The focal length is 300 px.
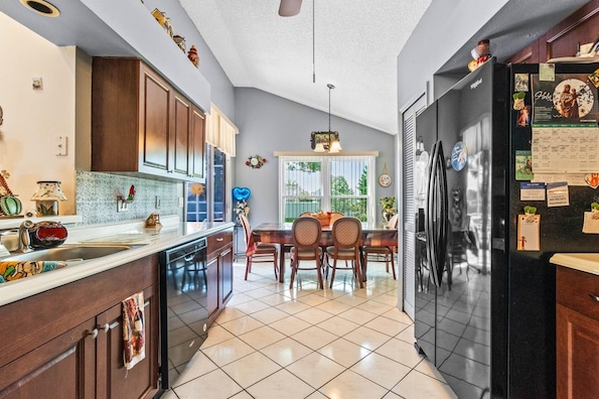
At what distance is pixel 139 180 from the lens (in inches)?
104

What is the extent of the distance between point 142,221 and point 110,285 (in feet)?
4.84

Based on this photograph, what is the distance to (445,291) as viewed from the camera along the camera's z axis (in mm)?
1681

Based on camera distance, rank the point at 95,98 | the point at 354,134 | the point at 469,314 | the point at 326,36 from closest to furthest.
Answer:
1. the point at 469,314
2. the point at 95,98
3. the point at 326,36
4. the point at 354,134

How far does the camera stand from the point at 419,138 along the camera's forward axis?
215cm

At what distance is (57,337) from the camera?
967 mm

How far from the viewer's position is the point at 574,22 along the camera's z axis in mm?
1490

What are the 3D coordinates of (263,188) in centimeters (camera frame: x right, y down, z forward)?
(-71, -21, 590)

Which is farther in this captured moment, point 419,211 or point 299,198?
point 299,198

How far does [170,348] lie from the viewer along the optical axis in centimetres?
170

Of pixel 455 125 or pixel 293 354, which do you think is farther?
pixel 293 354

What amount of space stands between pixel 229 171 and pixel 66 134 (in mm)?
3727

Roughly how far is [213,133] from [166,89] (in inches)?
86.2

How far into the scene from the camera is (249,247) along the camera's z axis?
4251 mm

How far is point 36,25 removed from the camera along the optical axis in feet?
5.37

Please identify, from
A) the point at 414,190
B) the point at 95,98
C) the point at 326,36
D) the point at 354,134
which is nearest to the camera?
the point at 95,98

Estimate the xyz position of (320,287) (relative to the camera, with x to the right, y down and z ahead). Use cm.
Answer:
(27, 112, 378)

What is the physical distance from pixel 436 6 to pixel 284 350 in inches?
112

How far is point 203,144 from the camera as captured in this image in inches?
133

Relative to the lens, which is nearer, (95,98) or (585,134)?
(585,134)

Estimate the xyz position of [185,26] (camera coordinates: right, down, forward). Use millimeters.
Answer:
(-1312, -1996, 3479)

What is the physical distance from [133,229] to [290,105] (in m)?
4.23

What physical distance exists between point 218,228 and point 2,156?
144cm
